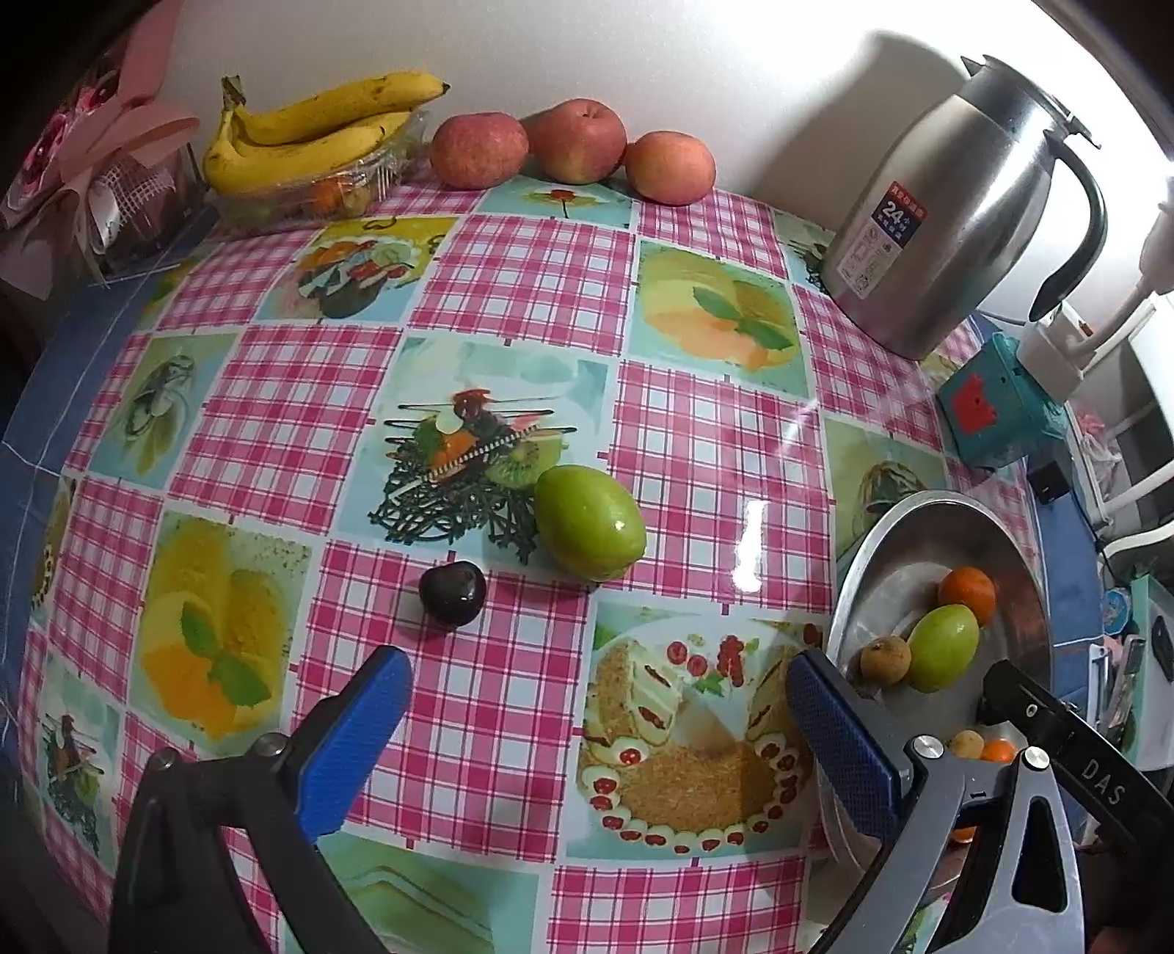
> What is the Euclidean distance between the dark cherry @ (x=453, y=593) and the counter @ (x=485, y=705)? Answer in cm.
I'd say 4.9 cm.
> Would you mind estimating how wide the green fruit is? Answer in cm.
Roughly 5.1 cm.
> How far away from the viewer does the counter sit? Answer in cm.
Roughly 17.0 cm from the viewpoint.
